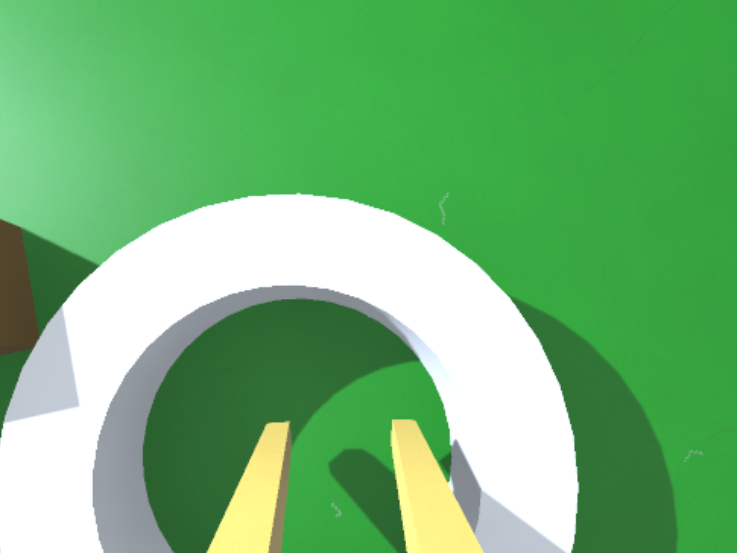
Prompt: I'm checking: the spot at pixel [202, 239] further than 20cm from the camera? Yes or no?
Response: No

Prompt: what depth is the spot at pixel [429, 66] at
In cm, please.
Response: Depth: 13.1cm.

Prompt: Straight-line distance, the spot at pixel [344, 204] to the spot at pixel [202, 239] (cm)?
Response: ~3.0cm

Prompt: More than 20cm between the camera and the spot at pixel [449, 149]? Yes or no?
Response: No

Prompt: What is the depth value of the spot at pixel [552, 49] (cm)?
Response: About 13.4cm from the camera.

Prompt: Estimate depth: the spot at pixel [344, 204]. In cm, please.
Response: 9.8cm, roughly.

